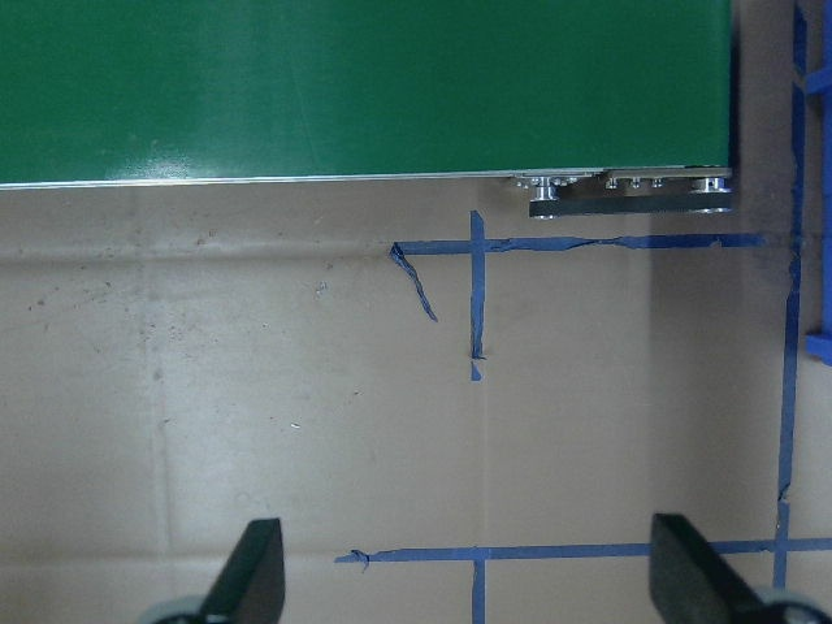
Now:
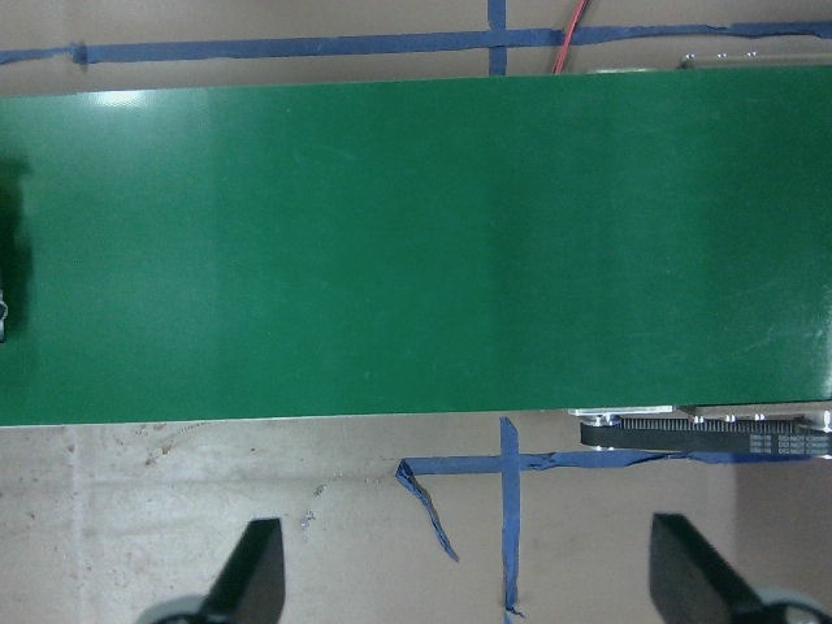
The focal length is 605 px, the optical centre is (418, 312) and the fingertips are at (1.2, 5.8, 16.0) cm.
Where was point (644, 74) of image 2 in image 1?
out of view
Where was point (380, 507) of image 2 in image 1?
[377, 279]
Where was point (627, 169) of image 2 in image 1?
out of view
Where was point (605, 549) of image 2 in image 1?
[549, 313]
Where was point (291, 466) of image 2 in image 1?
[310, 247]
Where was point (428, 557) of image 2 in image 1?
[414, 318]
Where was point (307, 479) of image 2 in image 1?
[321, 257]
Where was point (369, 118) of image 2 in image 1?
out of view
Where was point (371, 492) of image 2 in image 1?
[370, 267]
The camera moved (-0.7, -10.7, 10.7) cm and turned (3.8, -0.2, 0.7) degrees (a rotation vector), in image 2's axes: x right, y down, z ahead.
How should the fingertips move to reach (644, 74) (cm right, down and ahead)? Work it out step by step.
Same point in image 1: out of view, so can't triangulate
Estimated depth ~ 26.9 cm
Right of the camera = (x - centre x) * depth / focal length = (644 - 418) * 26.9 / 605 = 10.0 cm
Down from the camera = (y - centre y) * depth / focal length = (74 - 312) * 26.9 / 605 = -10.6 cm
From the fingertips = (right, down, depth) - fingertips = (10.0, -10.6, 26.9) - (1.2, 5.8, 16.0) = (8.8, -16.4, 10.9) cm
Would closing now pinch that exact spot? no
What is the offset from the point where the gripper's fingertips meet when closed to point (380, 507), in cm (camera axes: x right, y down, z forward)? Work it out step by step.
Same point in image 1: (377, 279)
Lens distortion: small
With the camera's turn undone = (377, 279) rotated by (-3.8, 0.2, -0.7) degrees = (379, 320)
Parallax in y = 320 - 507 = -187 px
Pixels from centre = 320 - 312 = 8 px
Depth = (focal length * move down - pixels from centre * move ahead) / parallax = (605 * (-10.7) - 8 * 10.7) / (-187) = (-6473.5 - 85.6) / (-187) = -6559.1 / (-187) = 35.1 cm
Right of the camera = (x - centre x) * depth / focal length = (380 - 418) * 35.1 / 605 = -2.2 cm
Down from the camera = (y - centre y) * depth / focal length = (507 - 312) * 35.1 / 605 = 11.3 cm
From the fingertips = (right, down, depth) - fingertips = (-2.2, 11.3, 35.1) - (1.2, 5.8, 16.0) = (-3.4, 5.5, 19.1) cm
Would closing now pinch that exact spot? no
